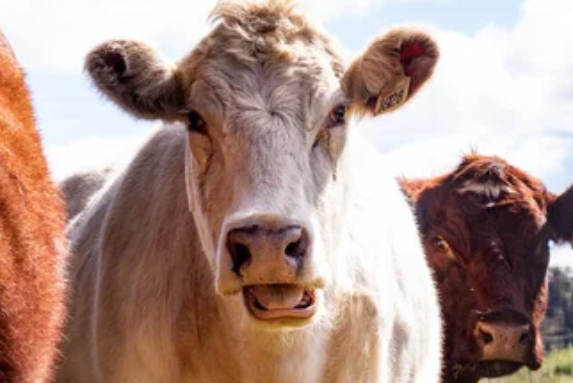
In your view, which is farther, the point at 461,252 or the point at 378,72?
the point at 461,252

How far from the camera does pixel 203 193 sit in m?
4.88

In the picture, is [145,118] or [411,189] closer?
[145,118]

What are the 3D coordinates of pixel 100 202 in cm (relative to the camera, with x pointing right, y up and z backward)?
(-90, -5, -656)

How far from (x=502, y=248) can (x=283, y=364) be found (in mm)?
2903

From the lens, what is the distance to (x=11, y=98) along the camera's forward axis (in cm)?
563

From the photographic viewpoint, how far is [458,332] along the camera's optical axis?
24.0 ft

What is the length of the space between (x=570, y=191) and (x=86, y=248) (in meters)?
3.26

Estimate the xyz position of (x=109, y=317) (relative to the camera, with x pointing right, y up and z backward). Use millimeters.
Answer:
(-732, -522, -5583)

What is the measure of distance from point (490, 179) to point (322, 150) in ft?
10.5

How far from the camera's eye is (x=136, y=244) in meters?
5.61

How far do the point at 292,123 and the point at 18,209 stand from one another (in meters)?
1.02

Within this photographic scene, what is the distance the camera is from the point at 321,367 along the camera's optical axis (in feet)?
16.6

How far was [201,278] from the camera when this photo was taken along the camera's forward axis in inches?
201

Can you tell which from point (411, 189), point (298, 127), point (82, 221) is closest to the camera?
point (298, 127)

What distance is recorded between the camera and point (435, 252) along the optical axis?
7715 mm

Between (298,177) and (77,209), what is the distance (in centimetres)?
306

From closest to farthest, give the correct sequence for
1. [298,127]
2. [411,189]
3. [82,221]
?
[298,127], [82,221], [411,189]

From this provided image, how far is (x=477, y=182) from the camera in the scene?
7.87 meters

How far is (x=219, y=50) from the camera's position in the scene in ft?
16.5

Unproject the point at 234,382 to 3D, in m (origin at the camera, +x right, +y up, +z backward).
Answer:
(-0.20, -0.71, -5.04)

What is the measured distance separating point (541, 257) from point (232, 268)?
12.6ft

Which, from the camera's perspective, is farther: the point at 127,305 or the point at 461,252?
the point at 461,252
